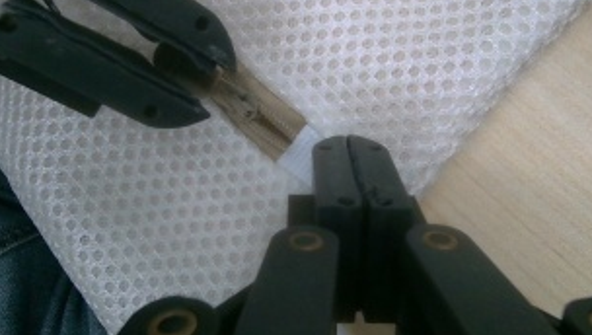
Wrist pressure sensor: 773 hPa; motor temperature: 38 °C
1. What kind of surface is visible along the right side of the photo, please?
A light wood-look surface.
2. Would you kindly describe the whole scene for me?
Two black grippers are over a piece of white mesh fabric, one in the foreground and one at the upper left. Between them is a beige strip with a white end, which looks like part of a zipper. A light wood-look surface shows on the right, and some dark blue fabric is visible at the lower left.
3. How far would I have to move to get from the ribbed strip located at column 259, row 111 to the spot at pixel column 370, row 117 in a straight line (centimeters)? Return JSON.
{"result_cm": 3.0}
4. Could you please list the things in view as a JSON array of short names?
["white mesh fabric", "beige strip with a white end", "black gripper in the foreground", "black gripper at the upper left", "dark blue fabric", "light wood-look surface"]
5. Need depth of the spot at pixel column 559, row 104 from the camera. [centimeters] Return JSON.
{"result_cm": 10.5}
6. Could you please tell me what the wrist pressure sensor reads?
The wrist pressure sensor reads 773 hPa.
7. Is the camera closer to the spot at pixel column 53, row 88 than to the ribbed strip located at column 259, row 111? Return JSON.
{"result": true}
